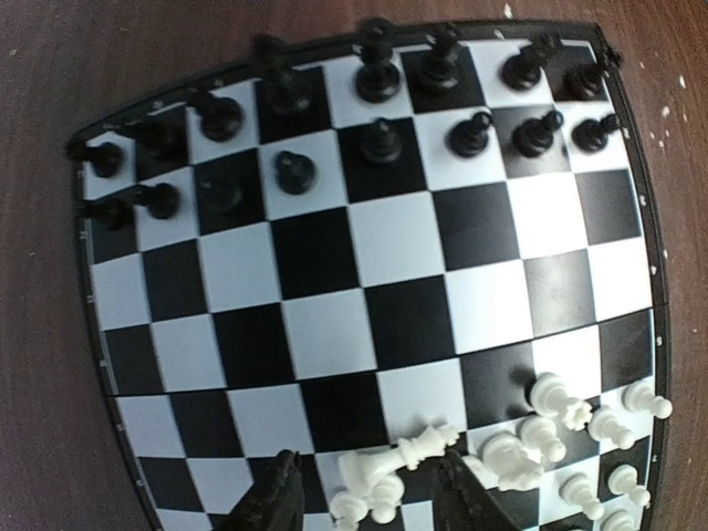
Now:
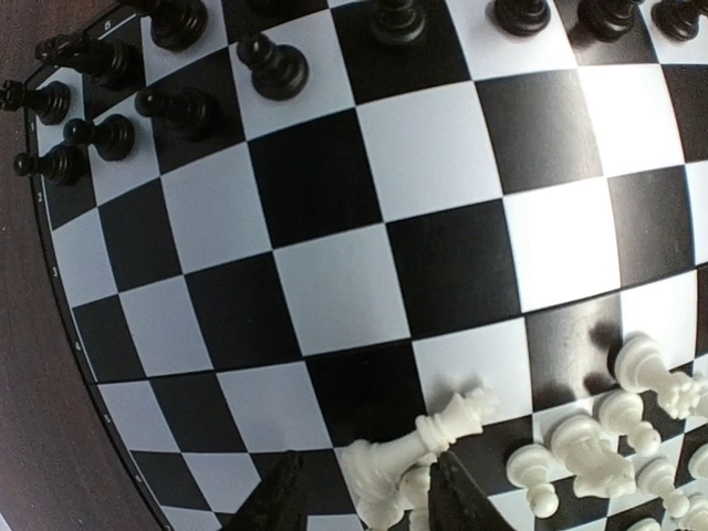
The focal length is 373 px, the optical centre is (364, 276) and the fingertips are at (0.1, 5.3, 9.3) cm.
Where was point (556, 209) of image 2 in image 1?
[484, 282]
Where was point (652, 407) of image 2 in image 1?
[561, 428]
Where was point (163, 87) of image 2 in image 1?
[207, 170]
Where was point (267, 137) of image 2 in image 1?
[283, 220]
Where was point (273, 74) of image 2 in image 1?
[294, 178]
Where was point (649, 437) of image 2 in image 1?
[555, 446]
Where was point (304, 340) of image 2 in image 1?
[299, 368]
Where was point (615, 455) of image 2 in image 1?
[530, 460]
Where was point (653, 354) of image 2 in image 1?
[557, 386]
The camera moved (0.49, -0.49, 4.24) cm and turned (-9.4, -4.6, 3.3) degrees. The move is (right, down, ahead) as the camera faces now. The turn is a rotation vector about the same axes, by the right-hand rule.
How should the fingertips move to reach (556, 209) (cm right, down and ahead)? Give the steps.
Match in image 1: (484, 282)
Lens distortion: too large to triangulate
Depth ≈ 8.9 cm
Right of the camera ≈ 5.1 cm
Down from the camera ≈ -1.8 cm
Offset = (right, down, depth) − fingertips = (5.1, -1.8, 8.9) − (0.1, 5.3, 9.3) = (5.0, -7.1, -0.4) cm
Is that point where the fingertips would close? no
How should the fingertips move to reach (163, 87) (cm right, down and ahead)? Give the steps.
Match in image 1: (207, 170)
Lens distortion: too large to triangulate
Depth ≈ 9.6 cm
Right of the camera ≈ -6.3 cm
Down from the camera ≈ -5.9 cm
Offset = (right, down, depth) − fingertips = (-6.3, -5.9, 9.6) − (0.1, 5.3, 9.3) = (-6.4, -11.2, 0.3) cm
Is that point where the fingertips would close? no
